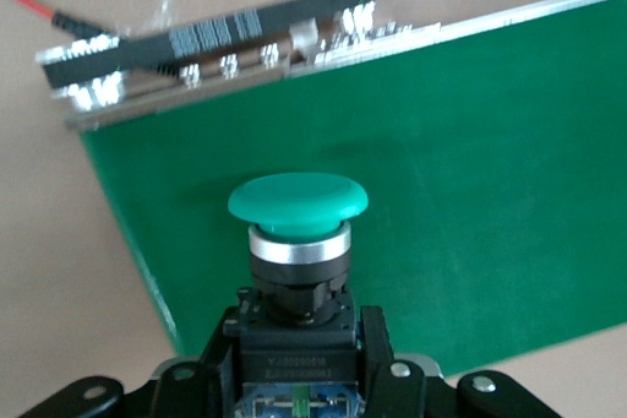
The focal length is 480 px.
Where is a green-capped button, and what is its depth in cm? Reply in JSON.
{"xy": [301, 206], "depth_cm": 12.5}
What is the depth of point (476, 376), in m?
0.111
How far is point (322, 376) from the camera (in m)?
0.127
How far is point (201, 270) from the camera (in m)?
0.184
